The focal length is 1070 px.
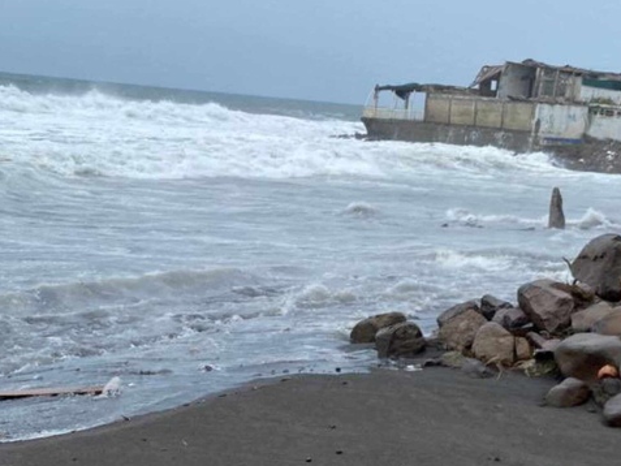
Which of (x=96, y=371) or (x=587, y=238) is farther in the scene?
(x=587, y=238)

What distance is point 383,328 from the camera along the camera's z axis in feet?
31.0

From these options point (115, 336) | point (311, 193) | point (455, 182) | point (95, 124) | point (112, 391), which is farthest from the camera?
point (95, 124)

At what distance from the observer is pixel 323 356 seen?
899cm

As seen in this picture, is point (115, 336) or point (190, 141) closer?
point (115, 336)

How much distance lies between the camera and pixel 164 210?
69.7ft

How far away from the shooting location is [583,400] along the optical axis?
23.7ft

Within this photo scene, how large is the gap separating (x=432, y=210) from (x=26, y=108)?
113ft

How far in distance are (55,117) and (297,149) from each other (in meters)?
16.0

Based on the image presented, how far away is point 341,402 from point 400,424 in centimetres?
66

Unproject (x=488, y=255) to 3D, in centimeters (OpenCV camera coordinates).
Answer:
(271, 35, 1617)

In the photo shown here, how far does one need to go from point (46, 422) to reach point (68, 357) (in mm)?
2069

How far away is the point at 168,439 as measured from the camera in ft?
20.1

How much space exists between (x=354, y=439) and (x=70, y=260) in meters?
7.88

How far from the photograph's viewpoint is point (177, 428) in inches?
251

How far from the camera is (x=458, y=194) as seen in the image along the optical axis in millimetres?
32147

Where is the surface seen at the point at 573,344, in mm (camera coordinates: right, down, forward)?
(1926, 815, 7764)

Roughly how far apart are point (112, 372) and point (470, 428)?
2.94 m

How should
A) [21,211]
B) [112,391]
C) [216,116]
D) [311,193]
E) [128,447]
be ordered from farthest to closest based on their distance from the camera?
[216,116]
[311,193]
[21,211]
[112,391]
[128,447]

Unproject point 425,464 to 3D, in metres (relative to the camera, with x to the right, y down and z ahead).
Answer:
(0.61, 1.24, 5.70)

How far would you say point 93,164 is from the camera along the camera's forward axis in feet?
95.7

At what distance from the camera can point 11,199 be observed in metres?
20.4

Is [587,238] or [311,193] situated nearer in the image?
[587,238]
